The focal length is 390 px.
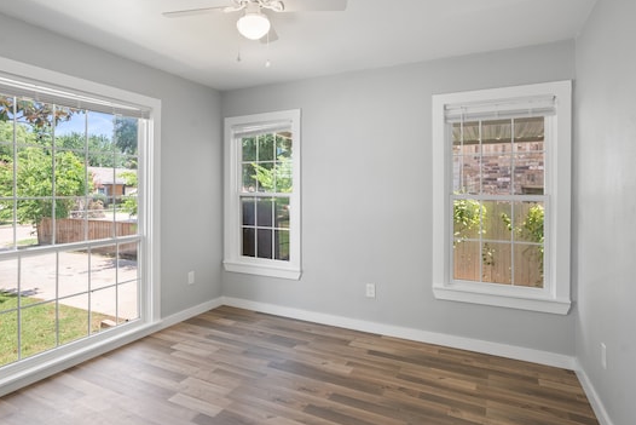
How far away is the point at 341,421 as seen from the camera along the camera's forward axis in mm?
2250

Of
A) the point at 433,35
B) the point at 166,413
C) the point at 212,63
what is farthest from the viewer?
the point at 212,63

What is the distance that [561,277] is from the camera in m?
3.09

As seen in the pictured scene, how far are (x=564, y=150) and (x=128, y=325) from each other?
391 centimetres

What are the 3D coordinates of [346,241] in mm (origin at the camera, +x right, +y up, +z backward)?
(277, -294, -3888)

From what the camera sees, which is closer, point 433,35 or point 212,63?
point 433,35

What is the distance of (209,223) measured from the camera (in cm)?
440

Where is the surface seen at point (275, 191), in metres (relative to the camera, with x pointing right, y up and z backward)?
(-0.48, 0.22, -4.33)

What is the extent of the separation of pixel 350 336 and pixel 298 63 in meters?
2.56

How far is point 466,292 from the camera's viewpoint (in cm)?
338

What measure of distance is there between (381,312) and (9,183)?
3185 millimetres

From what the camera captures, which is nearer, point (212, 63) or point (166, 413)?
point (166, 413)

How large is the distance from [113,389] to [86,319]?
33.0 inches

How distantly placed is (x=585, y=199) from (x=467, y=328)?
137 centimetres

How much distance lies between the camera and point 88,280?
3.13 metres

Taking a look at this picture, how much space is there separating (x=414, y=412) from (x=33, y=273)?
2815 mm

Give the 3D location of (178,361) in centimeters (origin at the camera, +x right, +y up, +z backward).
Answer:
(-112, -119, -300)

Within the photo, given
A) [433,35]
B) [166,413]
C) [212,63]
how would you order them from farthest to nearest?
[212,63] > [433,35] > [166,413]

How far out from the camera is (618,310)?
2076 mm

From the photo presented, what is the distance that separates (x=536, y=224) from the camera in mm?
3290

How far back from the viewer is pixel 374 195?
3.75 metres

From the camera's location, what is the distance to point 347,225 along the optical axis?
388 centimetres
